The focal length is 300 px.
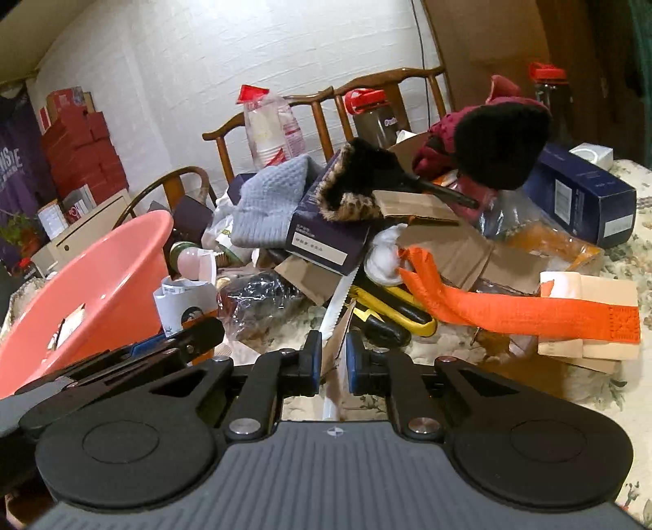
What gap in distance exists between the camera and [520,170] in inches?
7.02

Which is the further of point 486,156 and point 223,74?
point 223,74

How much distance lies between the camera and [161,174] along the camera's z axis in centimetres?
143.2

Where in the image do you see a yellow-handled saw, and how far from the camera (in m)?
(391, 309), 0.229 m

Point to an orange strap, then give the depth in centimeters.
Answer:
[518, 311], 14.6 centimeters

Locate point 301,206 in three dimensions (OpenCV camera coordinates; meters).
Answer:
(-0.027, -0.045, 0.234)

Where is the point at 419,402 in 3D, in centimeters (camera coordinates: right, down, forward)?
(2.0, 3.2, 6.5)

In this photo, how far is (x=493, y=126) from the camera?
15.9 cm

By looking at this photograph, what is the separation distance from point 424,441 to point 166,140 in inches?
67.57

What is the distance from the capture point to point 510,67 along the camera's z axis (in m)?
0.636

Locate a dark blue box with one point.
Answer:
(583, 195)

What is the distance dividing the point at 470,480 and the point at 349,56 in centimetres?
143.6

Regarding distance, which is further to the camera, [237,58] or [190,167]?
[190,167]

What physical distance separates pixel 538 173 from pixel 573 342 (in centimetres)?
23.3

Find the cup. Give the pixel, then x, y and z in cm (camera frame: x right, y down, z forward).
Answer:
(183,303), at (-9.4, 2.4, 17.1)

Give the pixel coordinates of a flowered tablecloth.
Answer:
[602,392]

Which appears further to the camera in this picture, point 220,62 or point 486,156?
point 220,62

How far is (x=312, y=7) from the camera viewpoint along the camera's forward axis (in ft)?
3.214

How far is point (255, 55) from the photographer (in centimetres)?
108.8

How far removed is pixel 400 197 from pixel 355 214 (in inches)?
1.53

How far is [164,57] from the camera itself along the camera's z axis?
1076mm

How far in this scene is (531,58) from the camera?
1.674 ft
